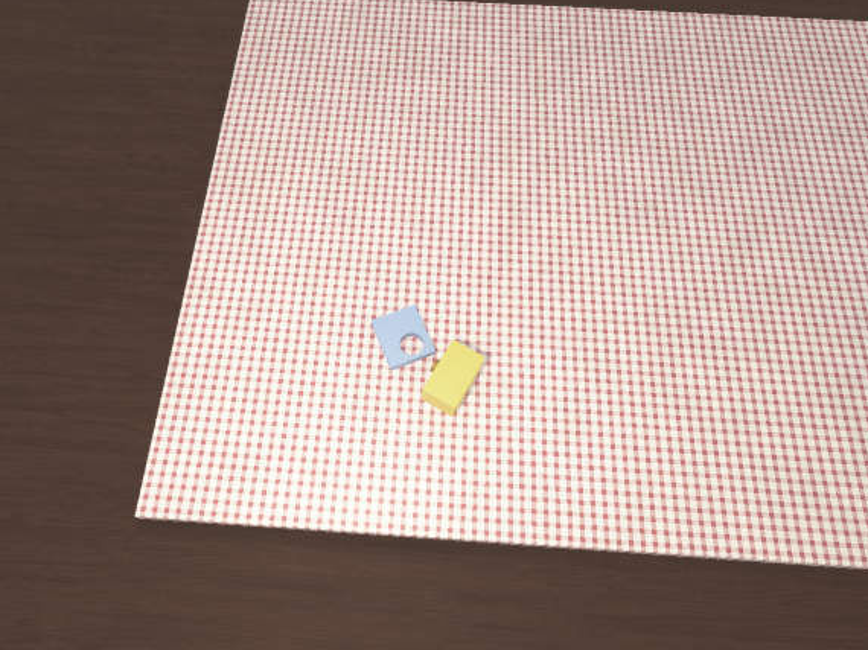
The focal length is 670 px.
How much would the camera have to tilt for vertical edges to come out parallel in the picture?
67°

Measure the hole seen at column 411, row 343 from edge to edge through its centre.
0.039 m

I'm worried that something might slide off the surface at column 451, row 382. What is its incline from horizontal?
0°

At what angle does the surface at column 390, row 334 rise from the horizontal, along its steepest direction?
0°

